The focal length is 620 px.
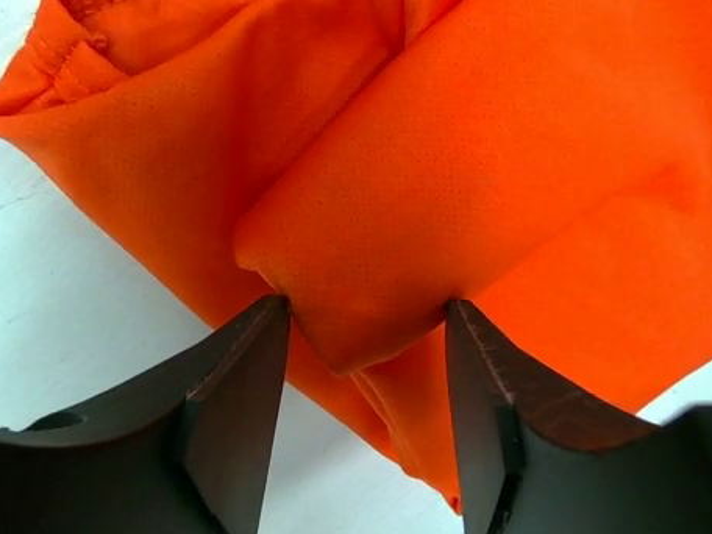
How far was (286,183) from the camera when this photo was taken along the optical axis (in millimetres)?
150

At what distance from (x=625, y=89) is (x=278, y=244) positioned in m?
0.093

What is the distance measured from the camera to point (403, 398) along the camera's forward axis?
0.172m

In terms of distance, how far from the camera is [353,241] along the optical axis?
0.476 ft

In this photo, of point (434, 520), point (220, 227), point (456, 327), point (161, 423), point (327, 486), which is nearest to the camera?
point (161, 423)

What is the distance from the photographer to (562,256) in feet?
0.576

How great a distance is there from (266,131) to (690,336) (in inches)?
5.85

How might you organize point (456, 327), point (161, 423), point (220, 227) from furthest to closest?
point (220, 227), point (456, 327), point (161, 423)

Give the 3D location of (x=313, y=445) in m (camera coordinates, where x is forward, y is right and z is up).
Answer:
(0.222, -0.015, -0.064)

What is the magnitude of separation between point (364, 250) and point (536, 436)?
0.276 ft

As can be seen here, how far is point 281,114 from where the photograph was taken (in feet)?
0.508

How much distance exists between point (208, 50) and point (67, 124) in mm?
34

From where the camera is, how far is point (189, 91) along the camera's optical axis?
0.138 m

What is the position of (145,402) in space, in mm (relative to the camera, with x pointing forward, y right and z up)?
(86, -29, -18)

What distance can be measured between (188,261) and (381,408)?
68 millimetres

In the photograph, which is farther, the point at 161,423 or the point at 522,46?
the point at 522,46

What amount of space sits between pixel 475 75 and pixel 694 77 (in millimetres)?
65

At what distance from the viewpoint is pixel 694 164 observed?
0.164 meters

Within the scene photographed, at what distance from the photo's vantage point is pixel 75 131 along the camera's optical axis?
133 millimetres

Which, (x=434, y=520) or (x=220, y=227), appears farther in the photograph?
(x=434, y=520)

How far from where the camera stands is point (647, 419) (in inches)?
11.11

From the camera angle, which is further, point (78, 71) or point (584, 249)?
point (584, 249)

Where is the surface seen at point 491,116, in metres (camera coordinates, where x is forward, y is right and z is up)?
(0.139, 0.031, 0.035)
